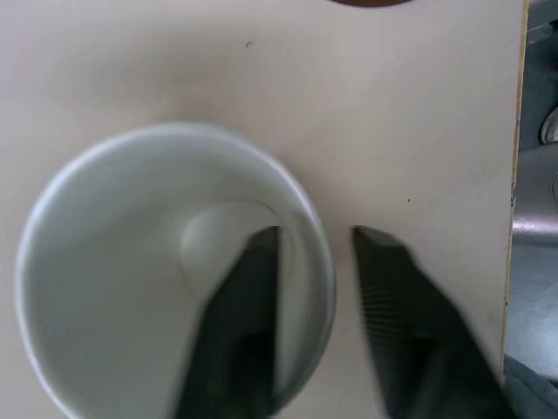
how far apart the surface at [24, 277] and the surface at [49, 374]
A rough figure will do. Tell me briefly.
Roughly 24 mm.
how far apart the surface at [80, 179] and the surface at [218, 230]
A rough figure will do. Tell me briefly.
Roughly 78 mm.
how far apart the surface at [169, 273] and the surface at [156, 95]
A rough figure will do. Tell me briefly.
Roughly 93 mm.
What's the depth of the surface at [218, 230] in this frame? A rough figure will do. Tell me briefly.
I'd estimate 155 mm.
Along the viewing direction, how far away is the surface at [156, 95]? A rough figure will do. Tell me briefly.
Around 176 mm.
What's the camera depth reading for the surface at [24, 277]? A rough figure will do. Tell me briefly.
The camera is 84 mm from the surface at [24, 277].
